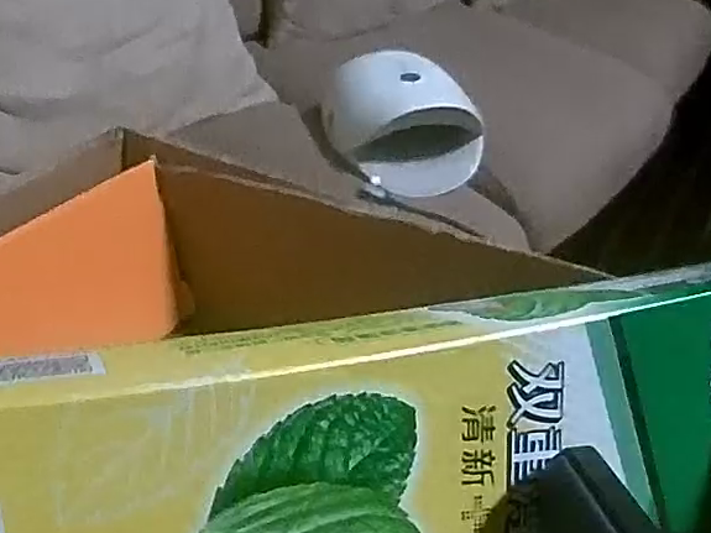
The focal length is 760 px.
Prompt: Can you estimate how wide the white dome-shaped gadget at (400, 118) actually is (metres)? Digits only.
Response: 0.200

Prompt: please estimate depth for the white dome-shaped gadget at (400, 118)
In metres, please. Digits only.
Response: 0.764

